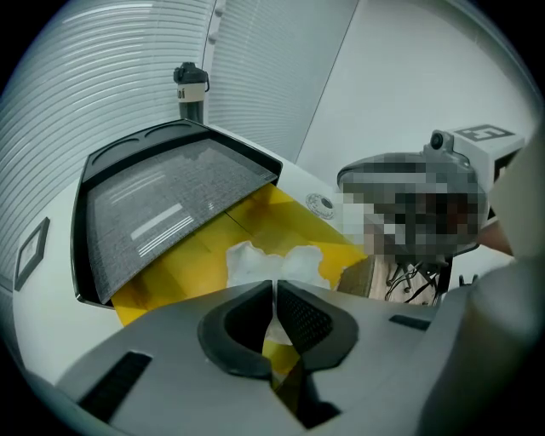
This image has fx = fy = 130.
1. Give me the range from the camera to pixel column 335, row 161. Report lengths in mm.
1135 mm
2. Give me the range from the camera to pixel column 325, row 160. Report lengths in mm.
1184 mm
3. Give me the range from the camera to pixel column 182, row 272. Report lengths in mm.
107 mm
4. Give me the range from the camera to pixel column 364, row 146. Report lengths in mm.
908 mm
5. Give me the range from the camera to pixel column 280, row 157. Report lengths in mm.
319 mm
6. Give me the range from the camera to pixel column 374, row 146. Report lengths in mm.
861 mm
